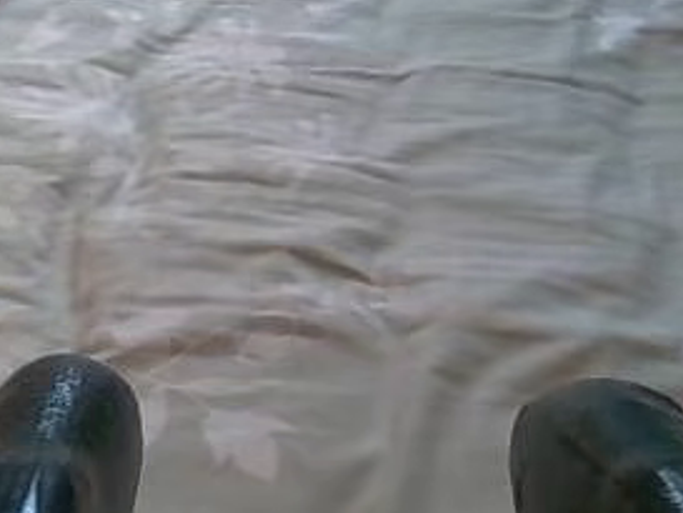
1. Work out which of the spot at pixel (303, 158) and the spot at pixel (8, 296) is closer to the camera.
spot at pixel (8, 296)
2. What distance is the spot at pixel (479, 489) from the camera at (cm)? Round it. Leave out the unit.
39
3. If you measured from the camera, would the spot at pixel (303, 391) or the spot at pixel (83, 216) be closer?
spot at pixel (303, 391)
